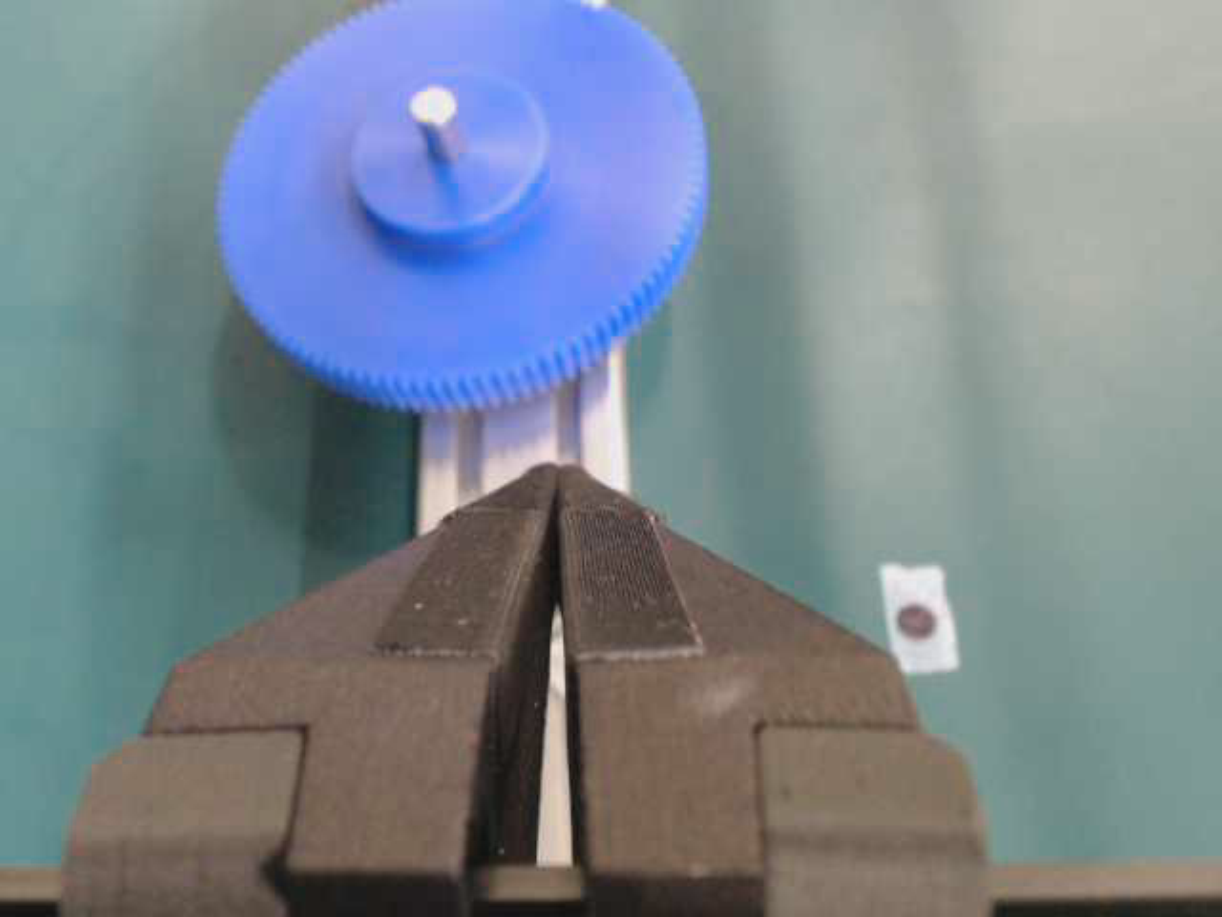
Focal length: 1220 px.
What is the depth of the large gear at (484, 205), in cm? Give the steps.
Real size ≈ 15.7 cm
Edge pixels: (218, 205), (703, 205)
Size in pixels = 703 − 218 = 485 px
Distance from the camera = focal length × real size ÷ size in pixels = 1220 × 15.7 ÷ 485 = 39.5 cm
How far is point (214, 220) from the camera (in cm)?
46.5
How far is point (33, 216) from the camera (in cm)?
48.0
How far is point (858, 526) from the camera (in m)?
0.377
